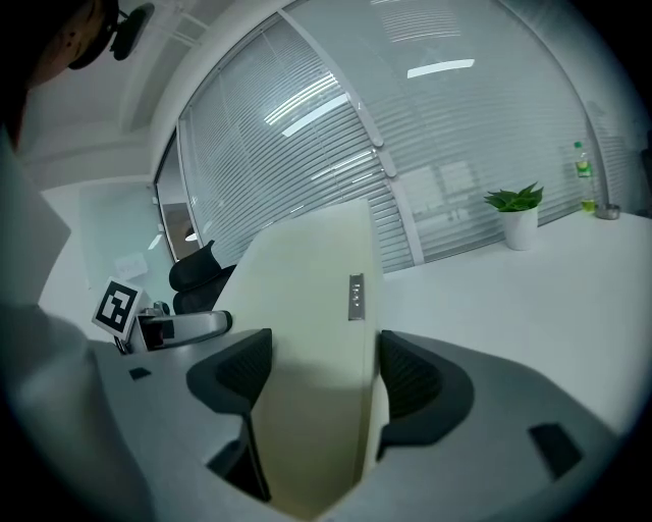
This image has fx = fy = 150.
Prompt: Tell me whether the surface at (379, 148) is closer to the camera than the surface at (256, 295). Reply YES or NO.
Response: NO.

Prompt: The surface at (437, 233) — depth (mm)?
Response: 386 millimetres.

Prompt: Along the viewing direction, how far away is the surface at (251, 324) (mm)?
Response: 112 millimetres.

Prompt: If I drew a straight line from the surface at (217, 165) to the surface at (437, 233), how long would it be (mm)?
Response: 1019 millimetres.

Prompt: What is the true 3D distance from the surface at (433, 230) to the surface at (251, 324) (mm)?
Response: 479 millimetres.

Prompt: What's the camera's distance to the surface at (404, 275) (mm)?
Response: 392 millimetres.

